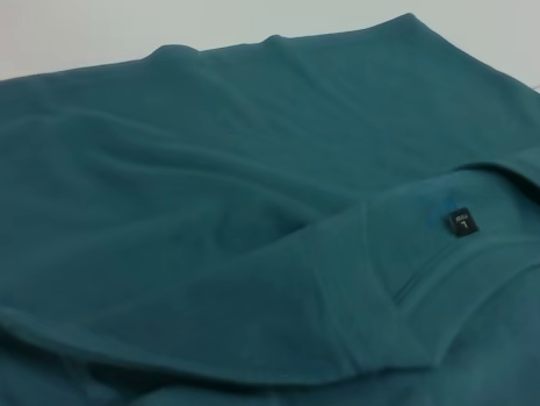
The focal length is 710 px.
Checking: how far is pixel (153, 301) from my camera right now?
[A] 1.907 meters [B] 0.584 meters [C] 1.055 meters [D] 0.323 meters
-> D
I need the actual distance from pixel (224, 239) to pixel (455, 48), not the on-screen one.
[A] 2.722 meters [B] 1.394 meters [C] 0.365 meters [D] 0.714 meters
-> C
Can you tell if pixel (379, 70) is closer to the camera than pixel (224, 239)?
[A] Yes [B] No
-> B
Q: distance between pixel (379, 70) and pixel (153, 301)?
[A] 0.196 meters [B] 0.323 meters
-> B
